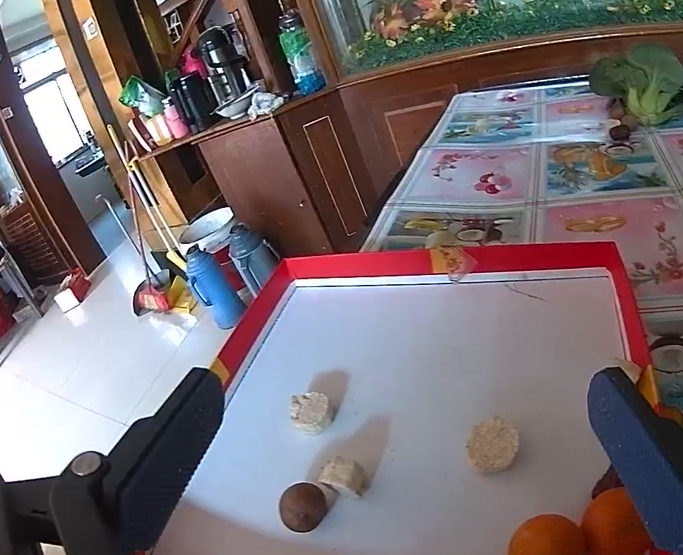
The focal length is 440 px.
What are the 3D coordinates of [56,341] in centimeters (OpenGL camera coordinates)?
(-181.0, -42.0, -228.8)

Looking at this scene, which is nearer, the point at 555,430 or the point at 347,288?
the point at 555,430

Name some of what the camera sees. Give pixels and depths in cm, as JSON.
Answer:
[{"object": "brown round fruit", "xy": [303, 505], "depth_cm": 17.6}, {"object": "dark date", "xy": [603, 483], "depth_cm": 14.3}, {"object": "red-rimmed tray", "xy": [629, 306], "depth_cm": 20.0}]

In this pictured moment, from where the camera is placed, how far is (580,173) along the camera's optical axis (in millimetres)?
362

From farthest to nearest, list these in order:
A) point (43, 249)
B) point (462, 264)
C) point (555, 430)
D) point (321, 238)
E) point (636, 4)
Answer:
point (43, 249)
point (321, 238)
point (636, 4)
point (462, 264)
point (555, 430)

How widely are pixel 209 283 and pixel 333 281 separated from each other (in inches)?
52.93

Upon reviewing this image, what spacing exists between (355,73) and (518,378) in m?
1.332

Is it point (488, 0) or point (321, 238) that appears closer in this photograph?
point (488, 0)

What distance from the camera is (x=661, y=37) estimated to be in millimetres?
840

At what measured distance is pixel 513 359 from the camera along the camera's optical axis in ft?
0.743

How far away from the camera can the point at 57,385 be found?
6.082 ft

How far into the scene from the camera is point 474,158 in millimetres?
456

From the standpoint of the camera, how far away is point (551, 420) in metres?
0.187

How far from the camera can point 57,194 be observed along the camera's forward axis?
2759 millimetres

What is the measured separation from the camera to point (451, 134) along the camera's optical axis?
20.75 inches

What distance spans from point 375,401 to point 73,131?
4928mm

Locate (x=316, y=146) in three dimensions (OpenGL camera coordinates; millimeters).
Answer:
(-91, 442, -1436)

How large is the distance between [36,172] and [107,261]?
903mm
